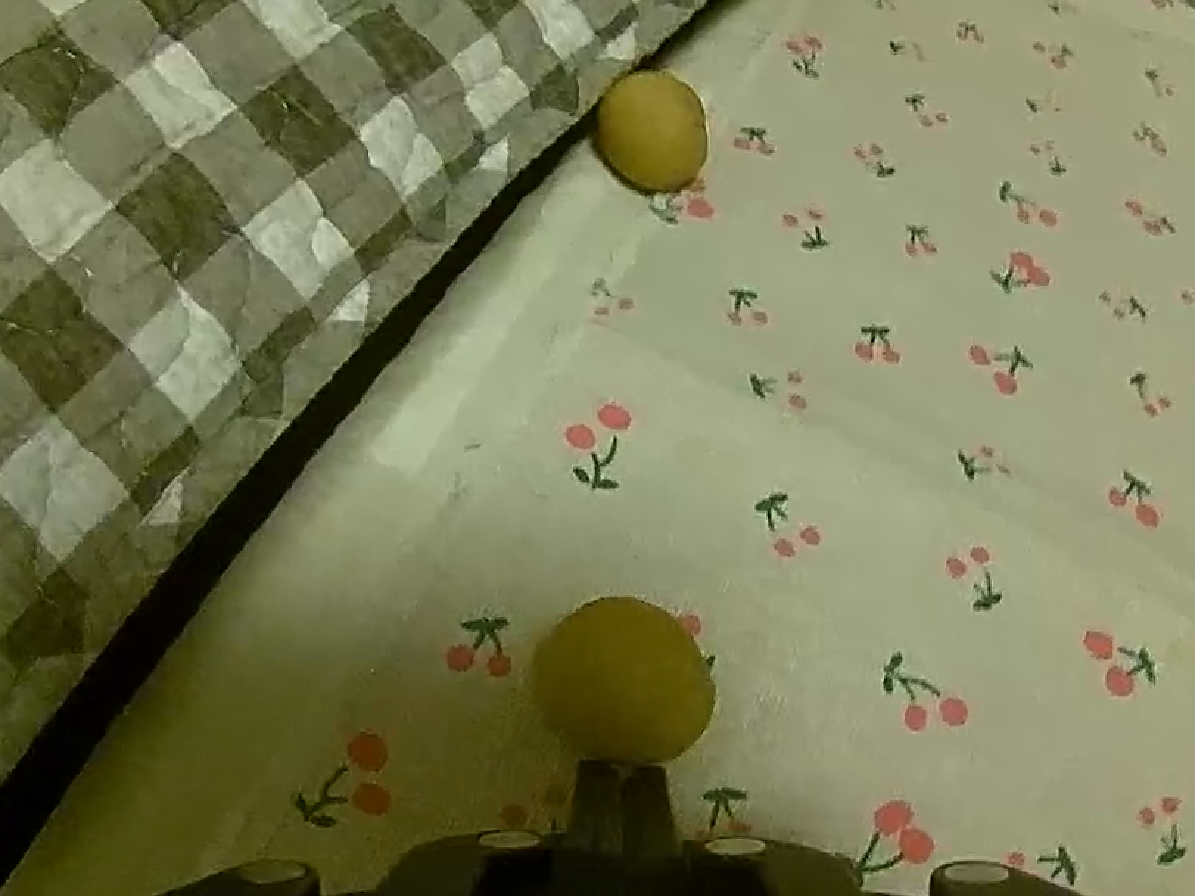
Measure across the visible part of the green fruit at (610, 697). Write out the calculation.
Actual size: about 2.5 cm
Opposite edges: (565, 740), (684, 628)
Size in pixels = sqrt((684 - 565)^2 + (740 - 628)^2) = 163 px
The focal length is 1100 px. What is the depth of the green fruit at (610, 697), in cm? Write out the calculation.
Depth = focal length * actual size / size in pixels = 1100 * 2.5 / 163 = 16.9 cm
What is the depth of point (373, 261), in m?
0.191
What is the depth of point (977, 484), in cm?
21.8
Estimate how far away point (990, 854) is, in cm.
17.7
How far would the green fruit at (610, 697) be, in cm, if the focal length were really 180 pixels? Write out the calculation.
Depth = focal length * actual size / size in pixels = 180 * 2.5 / 163 = 2.8 cm
